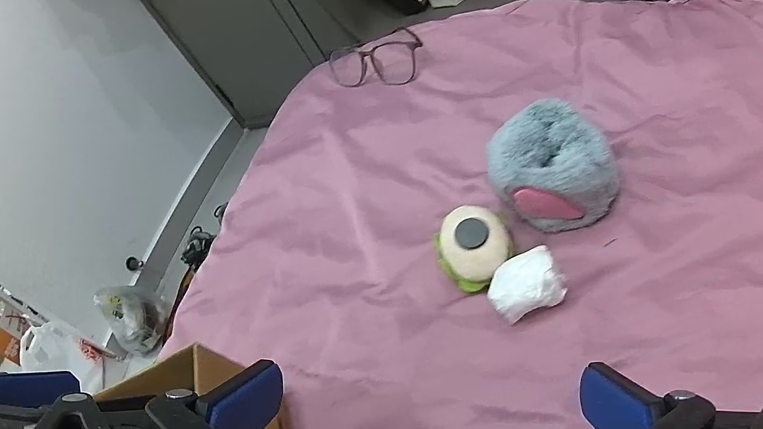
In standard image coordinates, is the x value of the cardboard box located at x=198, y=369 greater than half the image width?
no
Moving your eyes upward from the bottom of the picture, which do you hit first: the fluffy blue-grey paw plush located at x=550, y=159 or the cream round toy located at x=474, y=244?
the cream round toy
